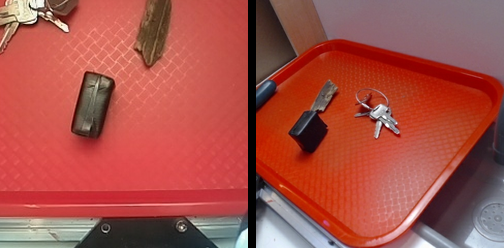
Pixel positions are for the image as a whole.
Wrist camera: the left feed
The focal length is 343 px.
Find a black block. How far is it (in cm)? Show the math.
Pixel: (92, 102)
Endpoints: (84, 135), (101, 75)
Apparent size = √((101 − 84)² + (135 − 75)²) = 62 px
Physical size ≈ 5.0 cm
Distance = focal length × physical size ÷ apparent size = 343 × 5.0 ÷ 62 = 27.7 cm
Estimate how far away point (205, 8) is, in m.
0.307
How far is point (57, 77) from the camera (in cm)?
30.5
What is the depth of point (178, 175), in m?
0.293
